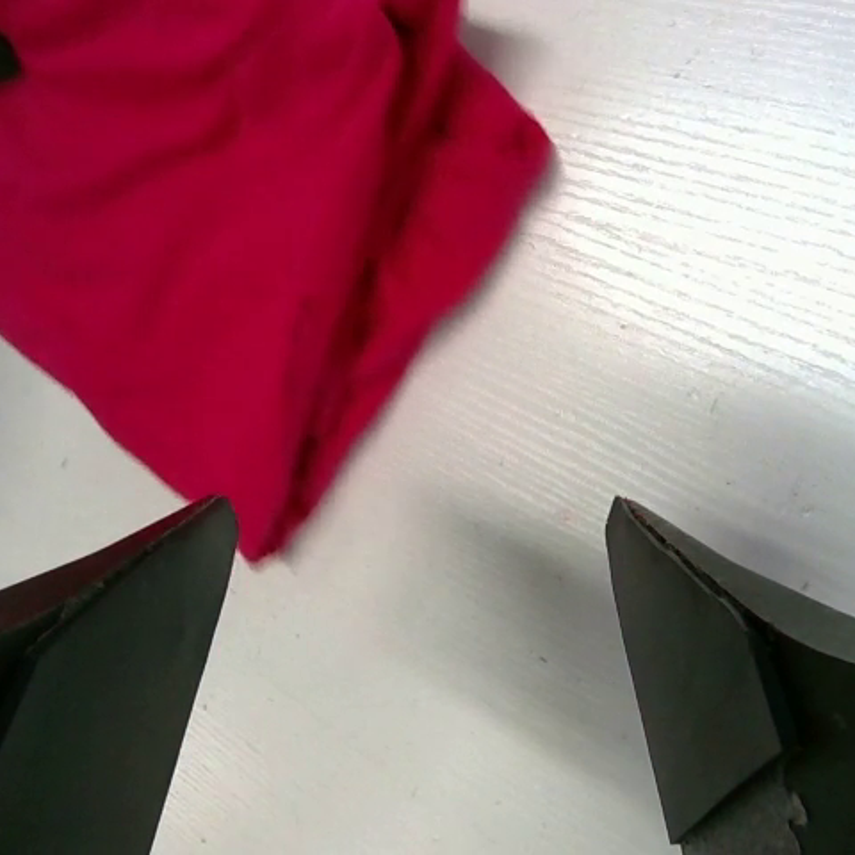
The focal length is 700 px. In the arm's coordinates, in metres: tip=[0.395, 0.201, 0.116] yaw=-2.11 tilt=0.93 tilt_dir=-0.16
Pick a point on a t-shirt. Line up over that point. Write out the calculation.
T-shirt: at (200, 232)
Spot straight below the gripper: (563, 473)
Gap right in the image ~ -0.134 m
Gap up in the image ~ 0.088 m
Image right, in the arm's axes = (cos(yaw), sin(yaw)) = (cos(-2.11), sin(-2.11)) = (-0.513, -0.858)
Image up, in the arm's axes = (-sin(yaw), cos(yaw)) = (0.858, -0.513)
Move = gap right * image right + gap up * image up = -0.134 * (-0.513, -0.858) + 0.088 * (0.858, -0.513) = (0.144, 0.070) m
New position = tip + move = (0.395, 0.201) + (0.144, 0.070) = (0.539, 0.271) m
Distance to move = sqrt(0.144**2 + 0.070**2) = 0.160 m
Lined up to begin with (within 0.02 m)? 0.160 >= 0.02, so no
